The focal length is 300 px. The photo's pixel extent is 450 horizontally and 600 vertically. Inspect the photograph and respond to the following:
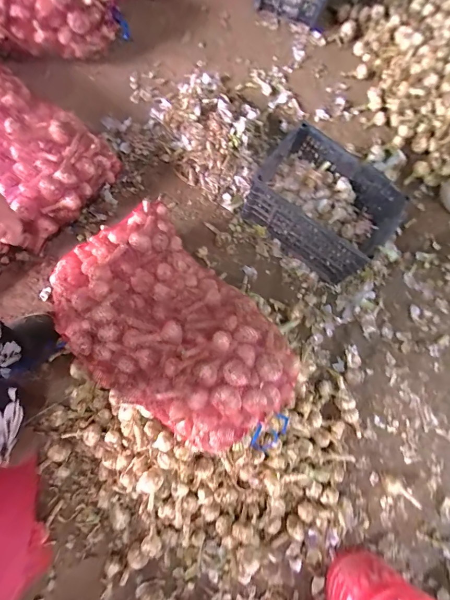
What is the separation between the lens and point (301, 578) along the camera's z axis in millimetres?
841

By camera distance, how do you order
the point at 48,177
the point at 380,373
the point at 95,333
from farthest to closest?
the point at 380,373 → the point at 48,177 → the point at 95,333

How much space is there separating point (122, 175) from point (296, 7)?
83.1 centimetres

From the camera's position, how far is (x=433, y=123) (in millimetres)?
1123

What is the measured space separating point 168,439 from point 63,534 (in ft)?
1.31

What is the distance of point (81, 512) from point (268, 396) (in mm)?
655

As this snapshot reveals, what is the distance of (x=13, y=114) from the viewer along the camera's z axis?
787mm

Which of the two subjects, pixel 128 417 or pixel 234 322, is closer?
pixel 234 322

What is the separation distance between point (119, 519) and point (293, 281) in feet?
2.91

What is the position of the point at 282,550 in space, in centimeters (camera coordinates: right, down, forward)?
(16.1, 70.0, 84.0)

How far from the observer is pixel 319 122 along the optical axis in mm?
1197

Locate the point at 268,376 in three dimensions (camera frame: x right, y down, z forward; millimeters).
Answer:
(90, 157, 617)

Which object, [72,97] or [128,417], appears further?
[72,97]

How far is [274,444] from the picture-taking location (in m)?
0.79

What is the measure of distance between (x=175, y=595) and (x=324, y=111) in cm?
165.5

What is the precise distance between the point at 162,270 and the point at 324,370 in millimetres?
598

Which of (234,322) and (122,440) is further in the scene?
(122,440)

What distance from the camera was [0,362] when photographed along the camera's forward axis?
2.414 ft

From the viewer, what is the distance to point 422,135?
1.17 metres

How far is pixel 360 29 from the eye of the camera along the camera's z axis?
1111mm

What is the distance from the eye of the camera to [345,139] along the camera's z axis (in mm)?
1182

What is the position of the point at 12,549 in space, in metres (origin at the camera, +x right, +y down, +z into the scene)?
(-0.511, 0.600, 0.721)

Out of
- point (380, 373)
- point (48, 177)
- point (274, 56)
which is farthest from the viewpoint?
point (274, 56)
